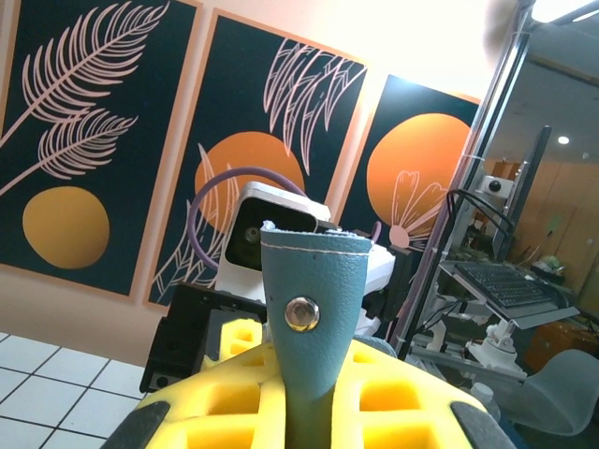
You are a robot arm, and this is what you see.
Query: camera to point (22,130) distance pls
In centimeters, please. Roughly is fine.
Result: 73 centimeters, roughly.
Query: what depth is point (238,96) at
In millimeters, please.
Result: Point (238,96) sits about 734 millimeters away.
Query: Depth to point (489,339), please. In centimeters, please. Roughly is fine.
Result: That's 133 centimeters.
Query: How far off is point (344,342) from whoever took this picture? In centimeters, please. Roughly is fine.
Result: 7 centimeters or so.
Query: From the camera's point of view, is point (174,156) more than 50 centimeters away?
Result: Yes
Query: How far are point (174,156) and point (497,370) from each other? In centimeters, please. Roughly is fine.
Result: My estimate is 123 centimeters.
